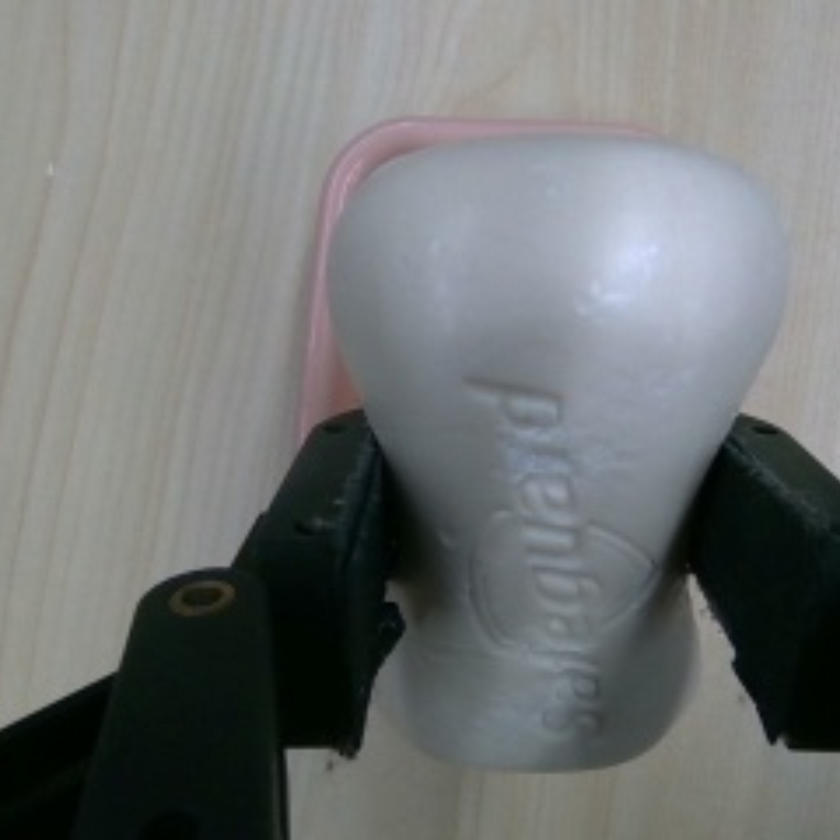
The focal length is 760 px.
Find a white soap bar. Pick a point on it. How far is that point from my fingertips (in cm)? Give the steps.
Where the fingertips would meet: pixel (541, 470), depth ≈ 11.4 cm
White soap bar: pixel (554, 271), depth ≈ 7.5 cm
Forward = object depth - fingertip depth = 7.5 - 11.4 = -3.9 cm
Right of the fingertips ≈ -0.2 cm
Down from the fingertips ≈ -2.2 cm
Distance = √(forward² + right² + down²) = √((-3.9)² + (-0.2)² + (-2.2)²) = 4.5 cm
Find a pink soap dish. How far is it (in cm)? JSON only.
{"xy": [390, 138], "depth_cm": 17.2}
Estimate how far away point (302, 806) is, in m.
0.20
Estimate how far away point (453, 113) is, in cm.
20.1
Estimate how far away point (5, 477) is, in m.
0.21
